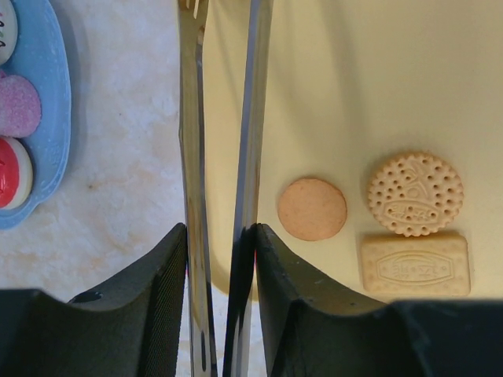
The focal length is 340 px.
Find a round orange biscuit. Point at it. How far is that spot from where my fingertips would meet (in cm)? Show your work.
Where the fingertips would meet: pixel (221, 232), depth ≈ 14.9 cm
Round orange biscuit: pixel (416, 188), depth ≈ 18.8 cm
Ahead = object depth - fingertip depth = 18.8 - 14.9 = 3.9 cm
Right of the fingertips ≈ 10.8 cm
Down from the fingertips ≈ -1.9 cm
Straight-line distance = sqrt(ahead^2 + right^2 + down^2) = sqrt(3.9^2 + 10.8^2 + (-1.9)^2) = 11.6 cm
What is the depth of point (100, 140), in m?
0.286
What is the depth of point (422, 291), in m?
0.199
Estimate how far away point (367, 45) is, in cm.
19.4
